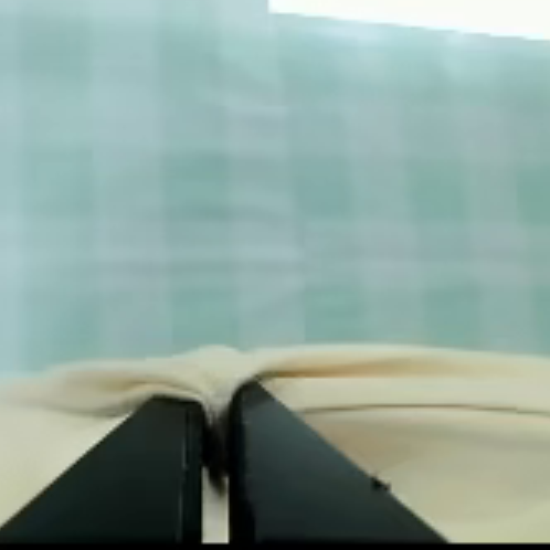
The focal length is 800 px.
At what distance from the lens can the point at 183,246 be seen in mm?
439

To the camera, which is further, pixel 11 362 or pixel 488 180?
pixel 488 180

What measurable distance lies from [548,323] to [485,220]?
0.075m

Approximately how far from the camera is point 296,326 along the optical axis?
44.9cm

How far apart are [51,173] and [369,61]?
8.51 inches

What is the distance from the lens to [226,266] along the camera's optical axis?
44.5 cm

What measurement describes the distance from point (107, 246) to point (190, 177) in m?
0.064

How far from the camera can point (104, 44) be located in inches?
17.95

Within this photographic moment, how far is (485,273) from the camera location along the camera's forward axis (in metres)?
0.499

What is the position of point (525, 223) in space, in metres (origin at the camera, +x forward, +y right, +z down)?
(0.518, 0.159, -0.033)

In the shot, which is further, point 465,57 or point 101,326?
point 465,57

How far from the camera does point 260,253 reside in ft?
1.486

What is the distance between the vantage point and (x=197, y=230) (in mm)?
444

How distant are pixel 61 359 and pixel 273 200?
0.152 meters

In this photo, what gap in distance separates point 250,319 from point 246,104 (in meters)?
0.131

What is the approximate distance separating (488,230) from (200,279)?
19.1 centimetres

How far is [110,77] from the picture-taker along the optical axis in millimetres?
452

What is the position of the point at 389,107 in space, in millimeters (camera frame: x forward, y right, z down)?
(507, 72, -105)

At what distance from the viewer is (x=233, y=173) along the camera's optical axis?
461 millimetres

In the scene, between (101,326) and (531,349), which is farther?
(531,349)

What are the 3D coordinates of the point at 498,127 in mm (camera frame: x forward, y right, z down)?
(531, 146, -97)
